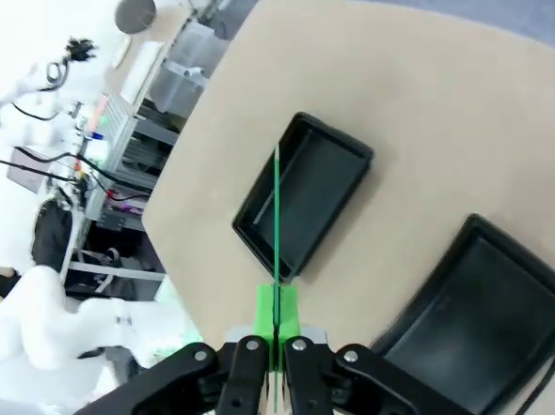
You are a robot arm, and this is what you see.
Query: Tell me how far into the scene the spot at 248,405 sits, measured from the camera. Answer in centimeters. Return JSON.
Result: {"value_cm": 7.7}
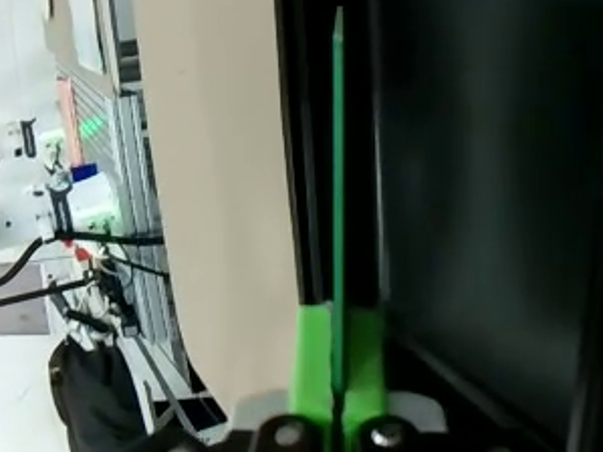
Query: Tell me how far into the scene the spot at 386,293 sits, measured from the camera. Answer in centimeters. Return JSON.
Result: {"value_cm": 26.9}
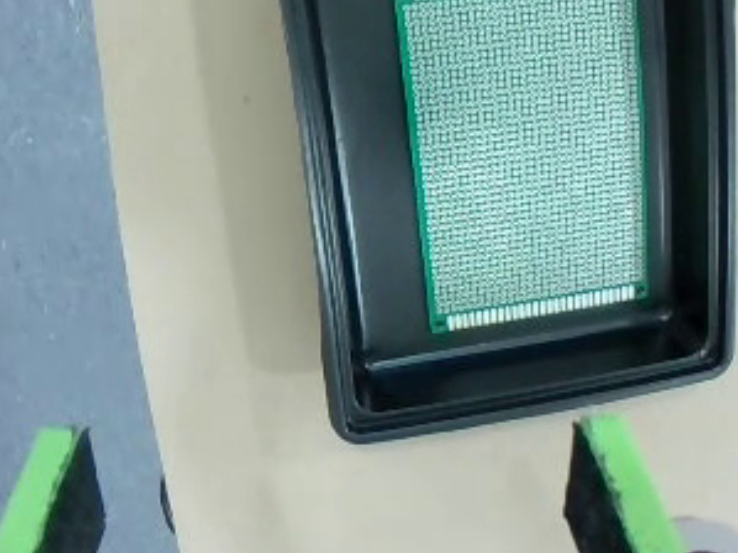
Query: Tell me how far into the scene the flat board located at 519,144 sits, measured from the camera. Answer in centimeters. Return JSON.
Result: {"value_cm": 28.8}
